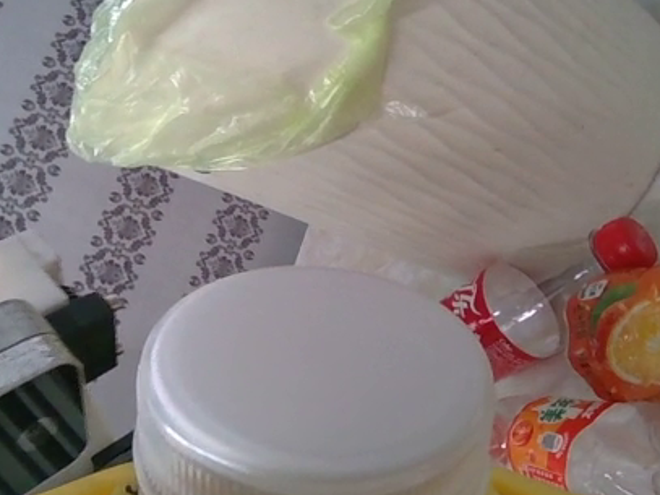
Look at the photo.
> Can you tell how far the ribbed white cap at column 315, row 393 is from the camera? Give it in centimeters.
6.5 cm
> What is the distance between the camera and the pale yellow bag at column 250, row 36? Give it in centimeters.
27.2 cm
> Tell which is farther away: the surface at column 552, row 146 or the surface at column 558, row 288.
the surface at column 558, row 288
> Estimate how far from the lens the surface at column 636, row 133 is. Give it in centimeters.
36.5 cm
> how far away is the surface at column 146, row 137 from the camera in this shot
Give it in centimeters.
30.7 cm
> The pale yellow bag at column 250, row 36 and the ribbed white cap at column 315, row 393: distance? Give it in centimeters.
23.4 cm
> which is deeper the surface at column 492, row 90 or the surface at column 437, row 476
the surface at column 492, row 90
> I want to know how far the surface at column 532, row 55 is from the camera. Give it in centimeters.
32.5 cm
